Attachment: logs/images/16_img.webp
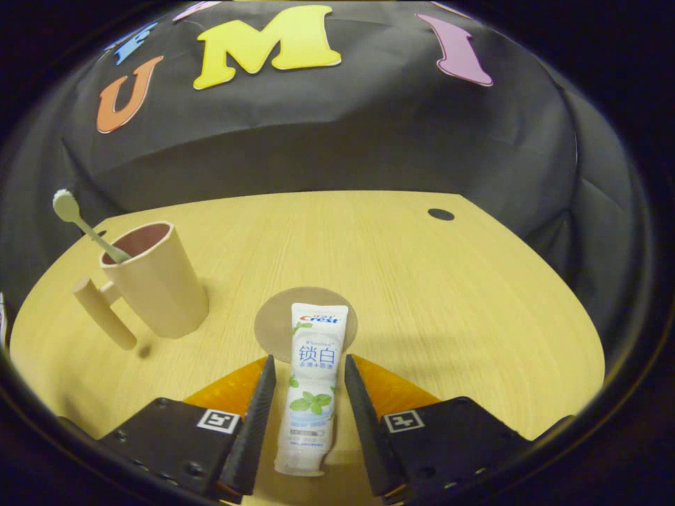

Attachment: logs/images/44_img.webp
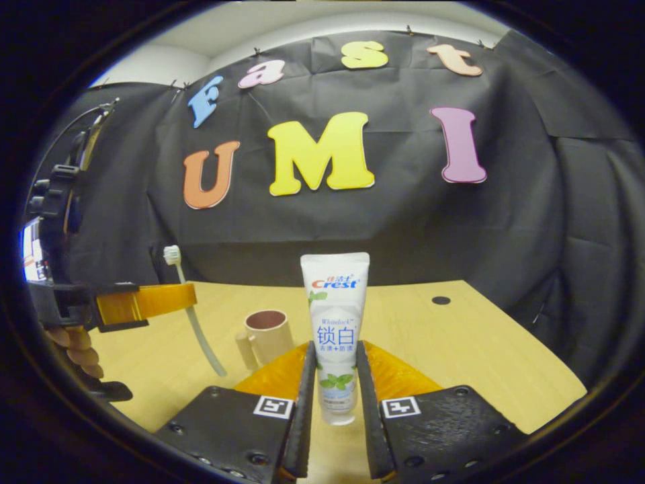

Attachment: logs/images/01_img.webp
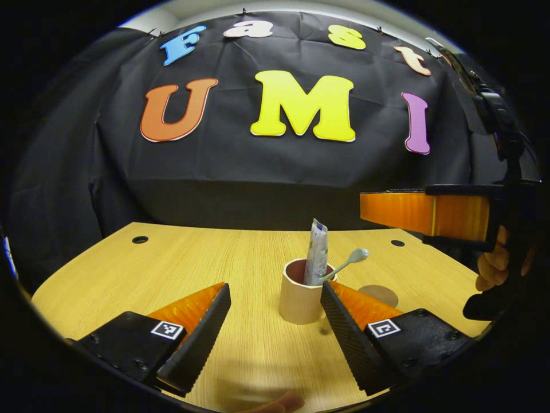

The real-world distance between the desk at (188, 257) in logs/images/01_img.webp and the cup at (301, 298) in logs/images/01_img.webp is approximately 283 millimetres.
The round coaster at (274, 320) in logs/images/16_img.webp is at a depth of 197 millimetres.
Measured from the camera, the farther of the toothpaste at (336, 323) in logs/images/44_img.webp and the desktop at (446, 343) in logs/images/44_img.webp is the desktop.
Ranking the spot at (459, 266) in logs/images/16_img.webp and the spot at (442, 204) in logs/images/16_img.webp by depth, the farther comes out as the spot at (442, 204) in logs/images/16_img.webp.
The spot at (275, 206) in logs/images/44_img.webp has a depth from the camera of 712 millimetres.
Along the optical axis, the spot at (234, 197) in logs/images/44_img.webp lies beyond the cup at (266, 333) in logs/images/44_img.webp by 444 millimetres.
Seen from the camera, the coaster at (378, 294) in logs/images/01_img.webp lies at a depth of 271 millimetres.
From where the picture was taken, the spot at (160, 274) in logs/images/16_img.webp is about 131 millimetres away.
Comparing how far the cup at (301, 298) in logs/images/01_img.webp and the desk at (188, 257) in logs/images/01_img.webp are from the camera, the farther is the desk.
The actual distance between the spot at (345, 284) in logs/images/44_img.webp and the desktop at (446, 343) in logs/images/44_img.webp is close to 375 millimetres.
